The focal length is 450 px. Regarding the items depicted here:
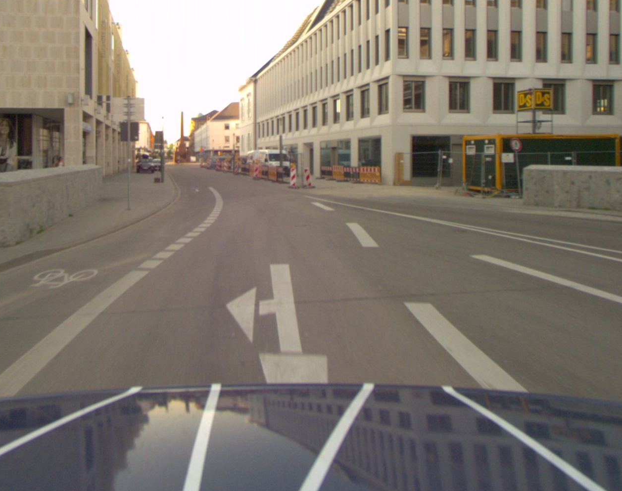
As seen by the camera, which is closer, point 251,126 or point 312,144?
point 312,144

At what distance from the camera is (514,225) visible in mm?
11986

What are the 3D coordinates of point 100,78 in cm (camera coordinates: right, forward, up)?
(-1359, 2587, 1061)

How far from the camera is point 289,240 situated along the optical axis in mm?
9230

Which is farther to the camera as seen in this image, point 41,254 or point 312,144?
point 312,144

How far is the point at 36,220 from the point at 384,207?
1125 cm

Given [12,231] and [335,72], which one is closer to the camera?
[12,231]

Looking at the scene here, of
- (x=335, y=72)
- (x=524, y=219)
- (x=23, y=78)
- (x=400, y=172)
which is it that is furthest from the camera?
(x=335, y=72)

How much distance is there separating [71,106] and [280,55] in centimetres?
3560

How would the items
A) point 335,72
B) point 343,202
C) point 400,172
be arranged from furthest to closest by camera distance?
point 335,72 → point 400,172 → point 343,202

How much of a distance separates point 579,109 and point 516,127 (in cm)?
443

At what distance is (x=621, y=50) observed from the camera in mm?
31339

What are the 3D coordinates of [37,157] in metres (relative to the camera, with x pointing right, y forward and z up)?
(-16.50, 24.14, 5.03)

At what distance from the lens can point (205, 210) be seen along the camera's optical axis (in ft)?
48.5

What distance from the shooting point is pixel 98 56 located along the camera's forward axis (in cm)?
2556

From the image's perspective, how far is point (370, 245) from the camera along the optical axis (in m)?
8.78

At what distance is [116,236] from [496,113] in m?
26.4

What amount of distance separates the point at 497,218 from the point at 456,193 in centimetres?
1072

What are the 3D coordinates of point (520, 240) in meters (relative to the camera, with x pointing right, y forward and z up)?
(3.83, 9.75, 0.20)

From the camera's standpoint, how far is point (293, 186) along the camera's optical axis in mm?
25998

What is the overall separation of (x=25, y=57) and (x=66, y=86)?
8.53 ft

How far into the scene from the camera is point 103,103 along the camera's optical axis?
96.9 ft

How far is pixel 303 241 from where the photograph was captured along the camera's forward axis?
910 cm
